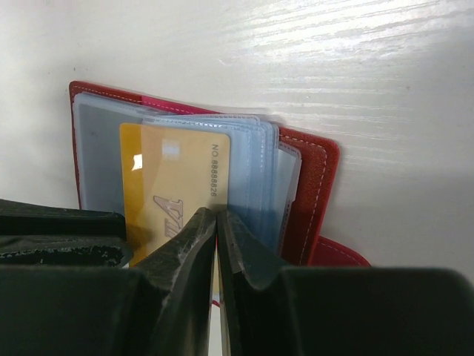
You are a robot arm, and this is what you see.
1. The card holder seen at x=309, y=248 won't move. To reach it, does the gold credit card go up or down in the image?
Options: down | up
down
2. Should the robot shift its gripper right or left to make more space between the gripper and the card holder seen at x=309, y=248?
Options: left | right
left
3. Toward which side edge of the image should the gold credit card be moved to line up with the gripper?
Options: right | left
right
